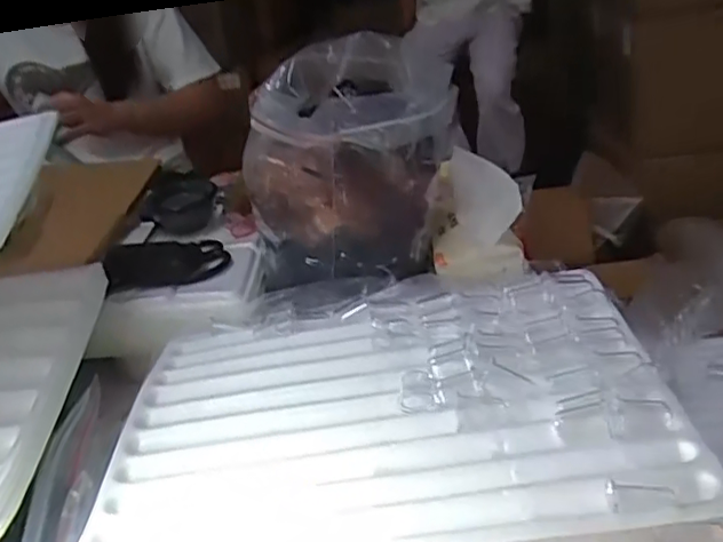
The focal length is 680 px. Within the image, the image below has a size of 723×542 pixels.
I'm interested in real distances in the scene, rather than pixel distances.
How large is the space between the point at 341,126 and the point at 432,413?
260mm

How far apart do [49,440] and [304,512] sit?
0.203m

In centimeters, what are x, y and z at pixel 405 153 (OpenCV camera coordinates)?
(4.0, -10.6, 62.0)

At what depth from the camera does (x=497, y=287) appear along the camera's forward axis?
0.597 meters

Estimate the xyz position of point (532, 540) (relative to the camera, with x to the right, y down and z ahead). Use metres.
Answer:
(0.093, 0.146, 0.371)

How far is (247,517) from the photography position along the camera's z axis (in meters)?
0.438

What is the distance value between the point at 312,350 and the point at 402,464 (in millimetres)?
163

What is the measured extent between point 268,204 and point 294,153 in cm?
6.2

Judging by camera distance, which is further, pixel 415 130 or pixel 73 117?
pixel 73 117

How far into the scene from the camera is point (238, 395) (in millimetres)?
538

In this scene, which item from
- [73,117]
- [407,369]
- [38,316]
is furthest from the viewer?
[73,117]

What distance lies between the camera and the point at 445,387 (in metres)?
0.487

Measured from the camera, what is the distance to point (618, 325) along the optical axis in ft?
1.702

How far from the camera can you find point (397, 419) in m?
0.477

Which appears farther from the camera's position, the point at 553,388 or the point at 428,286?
the point at 428,286

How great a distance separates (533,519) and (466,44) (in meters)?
1.214

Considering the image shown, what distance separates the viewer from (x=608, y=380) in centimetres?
46.5

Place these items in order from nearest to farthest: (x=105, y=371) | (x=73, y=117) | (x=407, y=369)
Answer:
1. (x=407, y=369)
2. (x=105, y=371)
3. (x=73, y=117)

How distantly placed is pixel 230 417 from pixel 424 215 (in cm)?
28.6

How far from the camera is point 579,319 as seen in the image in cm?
52.6

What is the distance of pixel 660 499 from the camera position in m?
0.377

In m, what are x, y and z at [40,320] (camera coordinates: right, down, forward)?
(-0.278, 0.043, 0.593)
